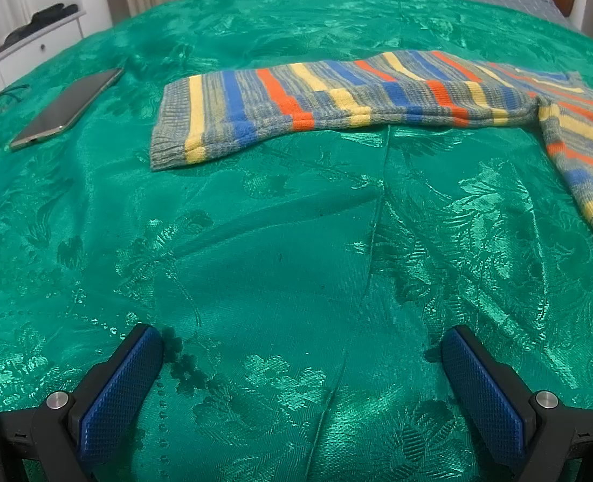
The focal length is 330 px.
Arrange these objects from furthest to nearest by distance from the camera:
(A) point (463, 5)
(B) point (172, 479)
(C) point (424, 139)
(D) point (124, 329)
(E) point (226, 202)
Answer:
(A) point (463, 5), (C) point (424, 139), (E) point (226, 202), (D) point (124, 329), (B) point (172, 479)

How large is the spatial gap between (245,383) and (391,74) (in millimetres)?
213

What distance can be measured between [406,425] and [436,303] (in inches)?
1.60

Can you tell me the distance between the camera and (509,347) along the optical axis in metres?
0.086

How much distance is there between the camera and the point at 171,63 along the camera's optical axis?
0.867ft

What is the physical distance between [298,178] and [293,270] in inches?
1.84

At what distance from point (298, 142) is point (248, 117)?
34 mm

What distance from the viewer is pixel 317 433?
77 millimetres

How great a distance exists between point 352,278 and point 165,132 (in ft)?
0.427

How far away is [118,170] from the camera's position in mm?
155

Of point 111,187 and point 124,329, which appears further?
point 111,187

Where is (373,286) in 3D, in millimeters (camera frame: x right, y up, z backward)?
(25, -15, -105)

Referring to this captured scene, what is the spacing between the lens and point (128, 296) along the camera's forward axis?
10.6 cm

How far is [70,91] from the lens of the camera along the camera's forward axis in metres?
0.265

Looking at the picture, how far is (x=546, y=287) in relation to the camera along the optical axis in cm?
9.6

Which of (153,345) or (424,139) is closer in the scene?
(153,345)

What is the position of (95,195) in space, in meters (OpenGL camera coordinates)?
(-0.101, 0.022, -0.142)

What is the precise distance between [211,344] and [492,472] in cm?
9.2

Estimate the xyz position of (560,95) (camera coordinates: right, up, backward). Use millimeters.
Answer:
(232, 125, -199)

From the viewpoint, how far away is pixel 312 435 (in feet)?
0.252

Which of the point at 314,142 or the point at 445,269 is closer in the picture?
the point at 445,269

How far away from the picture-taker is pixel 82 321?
9.9 centimetres

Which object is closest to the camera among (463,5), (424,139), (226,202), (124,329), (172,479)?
(172,479)
